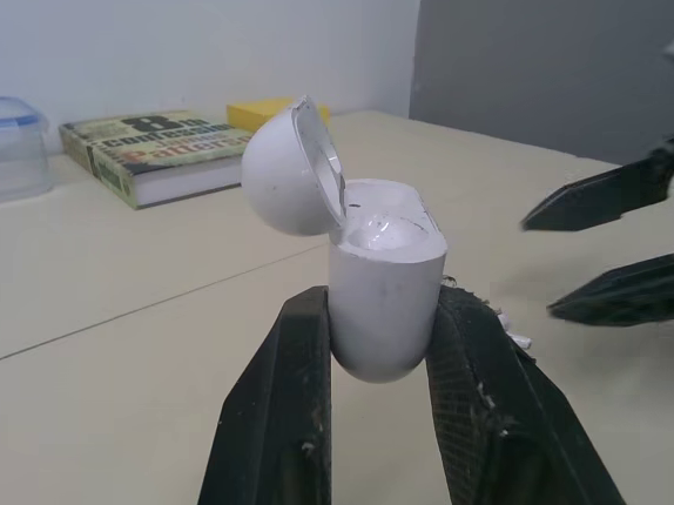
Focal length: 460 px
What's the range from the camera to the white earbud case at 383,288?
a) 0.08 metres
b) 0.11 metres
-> a) 0.08 metres
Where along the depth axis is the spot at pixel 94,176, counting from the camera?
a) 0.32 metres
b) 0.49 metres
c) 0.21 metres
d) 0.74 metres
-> b) 0.49 metres
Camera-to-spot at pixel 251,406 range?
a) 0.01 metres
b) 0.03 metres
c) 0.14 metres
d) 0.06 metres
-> d) 0.06 metres
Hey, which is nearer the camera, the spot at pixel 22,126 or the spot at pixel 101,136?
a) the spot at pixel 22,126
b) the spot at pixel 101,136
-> a) the spot at pixel 22,126
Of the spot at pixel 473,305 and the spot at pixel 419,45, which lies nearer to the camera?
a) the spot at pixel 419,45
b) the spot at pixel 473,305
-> b) the spot at pixel 473,305
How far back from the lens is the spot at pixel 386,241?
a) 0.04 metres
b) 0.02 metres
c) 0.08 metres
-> c) 0.08 metres
